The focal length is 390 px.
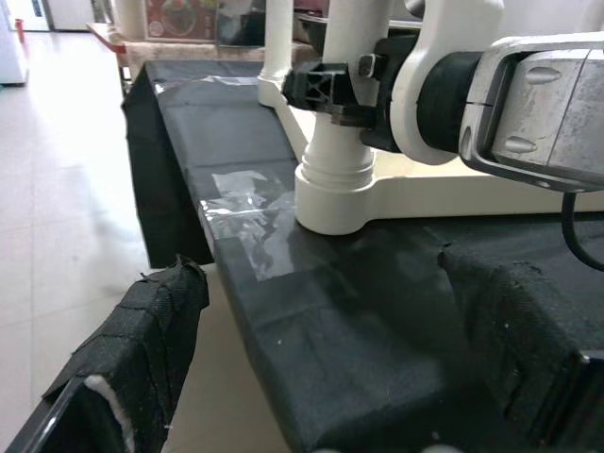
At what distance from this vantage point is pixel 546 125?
126mm

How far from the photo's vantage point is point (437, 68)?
177 mm

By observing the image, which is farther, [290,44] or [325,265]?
[290,44]

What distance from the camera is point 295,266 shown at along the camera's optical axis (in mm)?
244

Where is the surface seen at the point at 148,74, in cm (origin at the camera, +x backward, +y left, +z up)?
(-69.0, 28.5, 28.2)

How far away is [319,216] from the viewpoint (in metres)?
0.27

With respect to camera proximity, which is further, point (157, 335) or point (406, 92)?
point (406, 92)

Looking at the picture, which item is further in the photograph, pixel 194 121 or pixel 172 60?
pixel 172 60

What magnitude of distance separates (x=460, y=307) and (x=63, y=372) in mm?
86

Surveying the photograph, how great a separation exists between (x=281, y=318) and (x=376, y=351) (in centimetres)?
5.1

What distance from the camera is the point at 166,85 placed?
0.62 metres

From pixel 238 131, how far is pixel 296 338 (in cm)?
32.0

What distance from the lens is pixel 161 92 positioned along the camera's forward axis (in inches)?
22.77

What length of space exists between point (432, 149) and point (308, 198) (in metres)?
0.10

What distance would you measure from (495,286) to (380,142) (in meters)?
0.15

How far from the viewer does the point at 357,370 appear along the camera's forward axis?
18.0 centimetres

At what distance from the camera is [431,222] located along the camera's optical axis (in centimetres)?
30.8

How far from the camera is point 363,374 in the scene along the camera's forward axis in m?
0.18

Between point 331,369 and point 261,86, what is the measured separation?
42.6 cm

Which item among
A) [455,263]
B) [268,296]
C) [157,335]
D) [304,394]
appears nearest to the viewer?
[157,335]

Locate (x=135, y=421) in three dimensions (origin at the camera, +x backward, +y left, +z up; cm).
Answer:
(-6.9, 3.1, -3.4)

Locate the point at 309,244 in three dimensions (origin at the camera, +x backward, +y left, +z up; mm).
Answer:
(-266, -2, -11)

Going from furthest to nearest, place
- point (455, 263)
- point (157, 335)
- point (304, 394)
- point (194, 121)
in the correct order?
point (194, 121)
point (304, 394)
point (455, 263)
point (157, 335)
